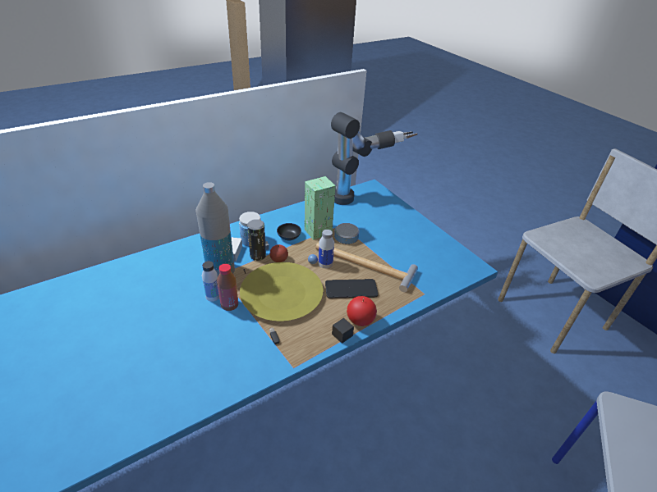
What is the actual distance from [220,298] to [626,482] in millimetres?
1276

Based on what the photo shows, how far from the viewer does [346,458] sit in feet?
5.774

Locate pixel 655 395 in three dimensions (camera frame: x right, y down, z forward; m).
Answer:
(1.502, 0.688, 2.052)

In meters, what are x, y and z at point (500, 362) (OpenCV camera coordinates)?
(0.830, 0.561, 2.157)

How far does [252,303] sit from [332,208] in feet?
1.416

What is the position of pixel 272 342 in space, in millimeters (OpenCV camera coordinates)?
(-150, 258, 1195)

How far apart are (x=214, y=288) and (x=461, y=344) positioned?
1425 millimetres

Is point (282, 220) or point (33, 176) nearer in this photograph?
point (33, 176)

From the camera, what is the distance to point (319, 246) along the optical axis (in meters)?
1.392

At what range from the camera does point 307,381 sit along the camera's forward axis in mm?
2022

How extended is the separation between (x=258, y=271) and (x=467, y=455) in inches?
45.73

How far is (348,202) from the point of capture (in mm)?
1715

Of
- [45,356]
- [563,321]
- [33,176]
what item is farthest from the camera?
[563,321]

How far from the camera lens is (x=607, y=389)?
206.3cm

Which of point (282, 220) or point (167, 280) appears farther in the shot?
point (282, 220)

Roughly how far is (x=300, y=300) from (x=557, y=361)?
5.020 feet

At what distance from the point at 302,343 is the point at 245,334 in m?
0.159

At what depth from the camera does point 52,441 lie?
3.157ft

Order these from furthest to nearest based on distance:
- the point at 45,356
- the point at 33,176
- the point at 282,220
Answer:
the point at 282,220, the point at 33,176, the point at 45,356

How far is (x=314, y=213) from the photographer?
1.472 meters

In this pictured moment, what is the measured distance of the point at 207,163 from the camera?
1569mm

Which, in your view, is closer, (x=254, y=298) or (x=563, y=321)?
(x=254, y=298)

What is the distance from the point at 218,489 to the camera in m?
1.651
